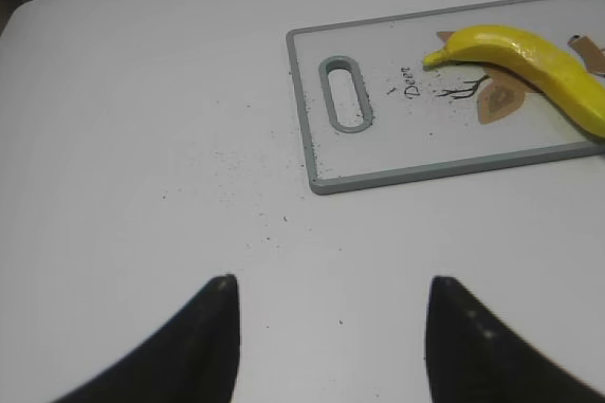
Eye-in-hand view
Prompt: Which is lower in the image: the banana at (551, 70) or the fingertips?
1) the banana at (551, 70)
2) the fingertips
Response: 2

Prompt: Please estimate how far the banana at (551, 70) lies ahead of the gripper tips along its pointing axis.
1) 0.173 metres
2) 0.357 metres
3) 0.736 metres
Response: 2

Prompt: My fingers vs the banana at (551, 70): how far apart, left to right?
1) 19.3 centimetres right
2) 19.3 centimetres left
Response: 1

